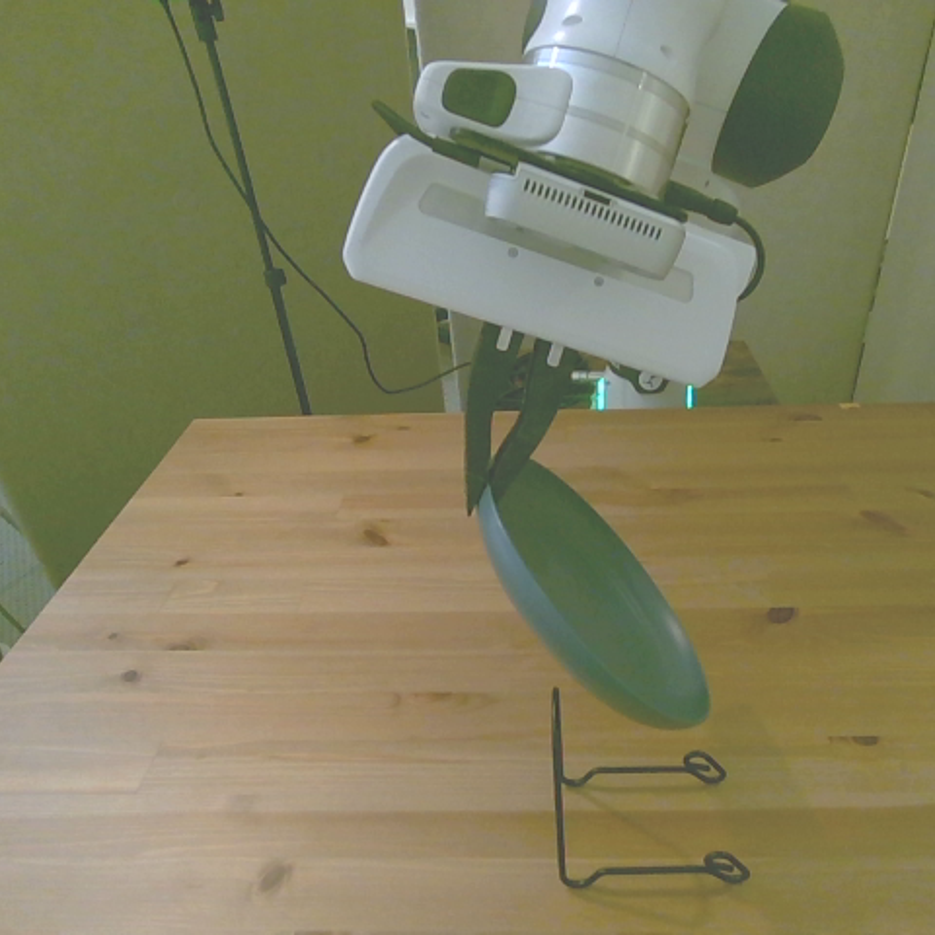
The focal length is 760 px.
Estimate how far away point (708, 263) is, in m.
0.387
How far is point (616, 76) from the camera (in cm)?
33.7
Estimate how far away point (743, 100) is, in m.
0.419
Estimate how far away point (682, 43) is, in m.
0.347
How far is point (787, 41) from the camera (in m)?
0.411
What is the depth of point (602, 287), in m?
0.381
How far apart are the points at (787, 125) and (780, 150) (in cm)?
1.5
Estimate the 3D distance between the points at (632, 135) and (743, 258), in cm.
9.7
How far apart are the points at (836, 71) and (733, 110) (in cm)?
6.3
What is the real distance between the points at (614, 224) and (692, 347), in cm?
7.4
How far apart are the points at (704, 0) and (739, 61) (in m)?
0.077
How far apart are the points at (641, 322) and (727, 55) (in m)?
0.160
